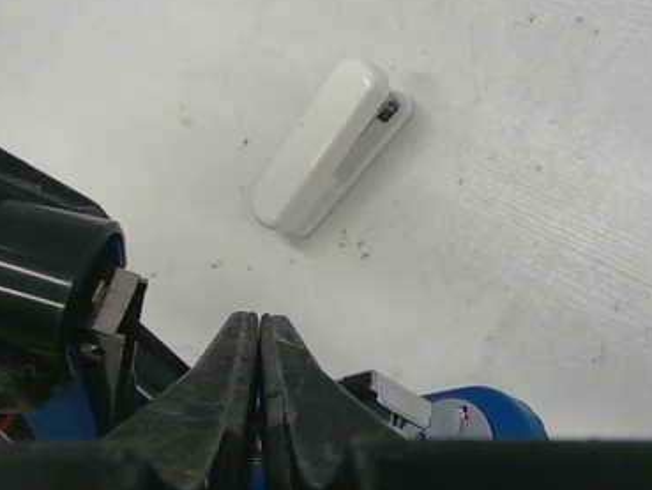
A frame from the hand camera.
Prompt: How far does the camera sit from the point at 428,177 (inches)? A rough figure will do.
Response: 15 in

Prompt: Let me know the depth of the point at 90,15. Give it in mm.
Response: 535 mm

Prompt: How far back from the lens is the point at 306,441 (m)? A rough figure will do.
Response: 0.08 m

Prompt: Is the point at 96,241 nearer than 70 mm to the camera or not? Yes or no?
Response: No

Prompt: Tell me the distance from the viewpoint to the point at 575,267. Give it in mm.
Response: 341 mm

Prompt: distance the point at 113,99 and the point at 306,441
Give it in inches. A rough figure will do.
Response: 19 in

